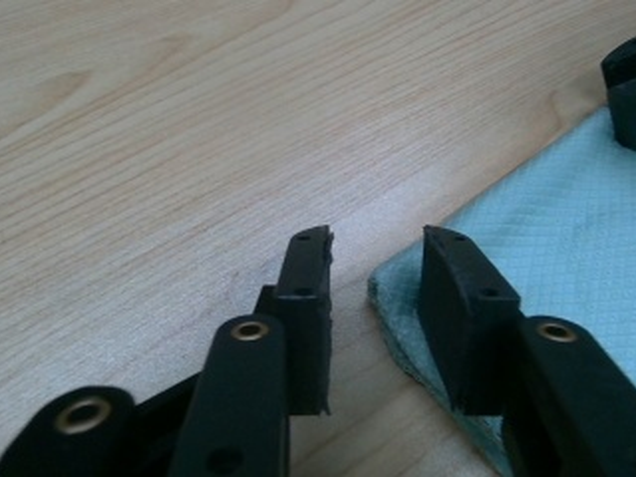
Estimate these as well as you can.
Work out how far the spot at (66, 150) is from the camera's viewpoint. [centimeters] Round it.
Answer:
13
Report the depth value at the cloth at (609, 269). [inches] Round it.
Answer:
4
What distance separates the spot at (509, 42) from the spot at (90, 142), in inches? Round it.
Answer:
6
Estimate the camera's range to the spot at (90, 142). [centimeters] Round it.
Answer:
13
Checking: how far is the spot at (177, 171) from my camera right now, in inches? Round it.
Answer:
5
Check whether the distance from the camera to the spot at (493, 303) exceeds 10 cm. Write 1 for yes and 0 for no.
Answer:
0
